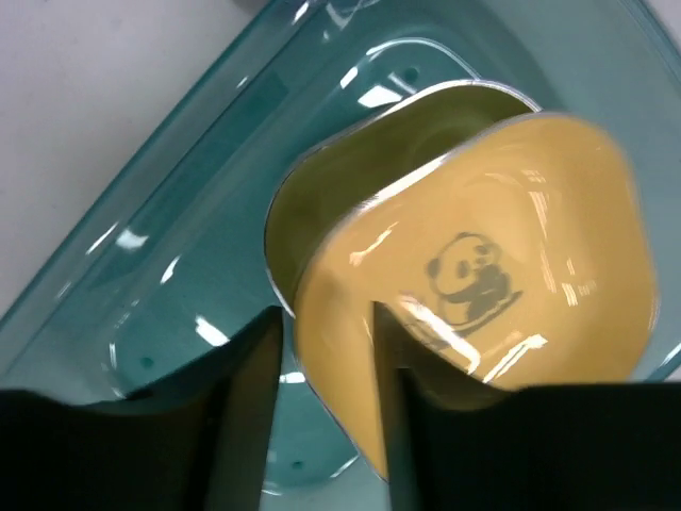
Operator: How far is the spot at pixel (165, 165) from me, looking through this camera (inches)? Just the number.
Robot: 9.2
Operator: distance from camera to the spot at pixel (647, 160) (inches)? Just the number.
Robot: 10.6
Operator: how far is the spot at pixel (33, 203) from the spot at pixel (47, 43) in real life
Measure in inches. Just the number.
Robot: 3.3
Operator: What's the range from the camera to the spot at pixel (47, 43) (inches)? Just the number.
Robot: 8.3
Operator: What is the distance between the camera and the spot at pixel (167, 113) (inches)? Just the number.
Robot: 8.9
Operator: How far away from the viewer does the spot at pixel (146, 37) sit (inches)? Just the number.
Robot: 8.5
